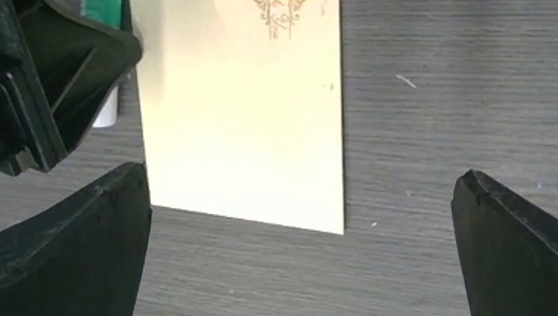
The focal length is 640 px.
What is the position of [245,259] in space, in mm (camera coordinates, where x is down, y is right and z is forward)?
(52, -17, 336)

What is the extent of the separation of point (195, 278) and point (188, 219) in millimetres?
35

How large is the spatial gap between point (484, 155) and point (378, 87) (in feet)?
0.176

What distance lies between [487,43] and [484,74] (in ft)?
0.042

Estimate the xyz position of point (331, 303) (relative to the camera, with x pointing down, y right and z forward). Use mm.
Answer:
(72, 27, 323)

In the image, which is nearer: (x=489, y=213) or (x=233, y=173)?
(x=489, y=213)

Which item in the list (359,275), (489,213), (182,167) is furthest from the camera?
(182,167)

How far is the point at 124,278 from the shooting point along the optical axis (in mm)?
133

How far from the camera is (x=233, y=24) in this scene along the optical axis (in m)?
0.293

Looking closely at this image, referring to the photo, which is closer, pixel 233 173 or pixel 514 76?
pixel 514 76

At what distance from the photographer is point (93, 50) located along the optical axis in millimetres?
281

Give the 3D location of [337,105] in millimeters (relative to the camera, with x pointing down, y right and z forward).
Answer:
(-24, 26, 286)

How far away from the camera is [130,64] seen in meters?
0.308

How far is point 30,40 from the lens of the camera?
245 mm

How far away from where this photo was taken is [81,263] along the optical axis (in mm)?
108

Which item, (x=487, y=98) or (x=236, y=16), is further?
(x=236, y=16)

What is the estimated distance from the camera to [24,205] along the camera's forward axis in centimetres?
39.1

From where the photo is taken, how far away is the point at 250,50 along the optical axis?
11.59 inches

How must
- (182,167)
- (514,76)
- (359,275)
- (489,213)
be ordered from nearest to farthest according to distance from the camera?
(489,213) → (514,76) → (359,275) → (182,167)

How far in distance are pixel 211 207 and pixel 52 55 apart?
11.5cm

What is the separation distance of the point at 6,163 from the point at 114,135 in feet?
0.334

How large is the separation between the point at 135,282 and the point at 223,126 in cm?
17.7

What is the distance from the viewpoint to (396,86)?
273 mm
